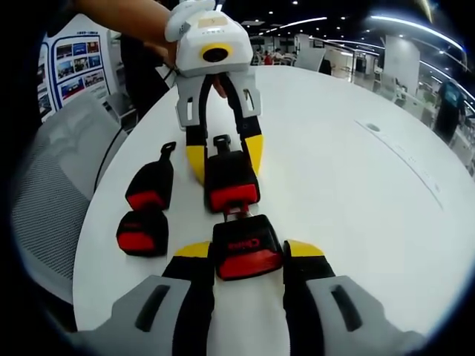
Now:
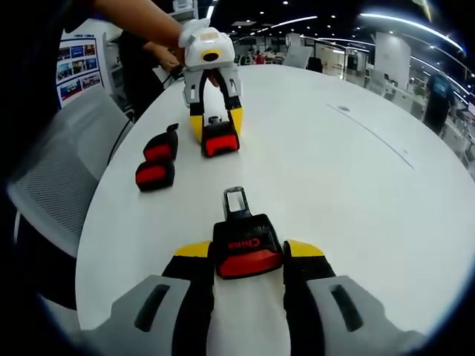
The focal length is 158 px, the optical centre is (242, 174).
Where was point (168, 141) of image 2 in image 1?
[157, 184]
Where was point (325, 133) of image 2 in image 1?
[362, 170]
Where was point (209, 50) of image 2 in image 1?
[213, 43]
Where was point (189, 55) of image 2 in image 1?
[181, 52]
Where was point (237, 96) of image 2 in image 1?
[254, 117]
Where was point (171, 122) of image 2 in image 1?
[167, 138]
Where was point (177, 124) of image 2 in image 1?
[174, 144]
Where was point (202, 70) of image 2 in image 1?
[203, 76]
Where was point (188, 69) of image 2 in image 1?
[182, 74]
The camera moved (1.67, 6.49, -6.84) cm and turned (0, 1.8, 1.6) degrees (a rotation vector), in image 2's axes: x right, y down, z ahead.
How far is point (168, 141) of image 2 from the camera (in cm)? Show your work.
Match in image 1: (157, 184)
Lens distortion: too large to triangulate
Depth by eye ≈ 21.9 cm
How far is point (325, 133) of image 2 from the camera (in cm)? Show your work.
Match in image 1: (362, 170)
Lens distortion: too large to triangulate
Depth by eye ≈ 25.6 cm
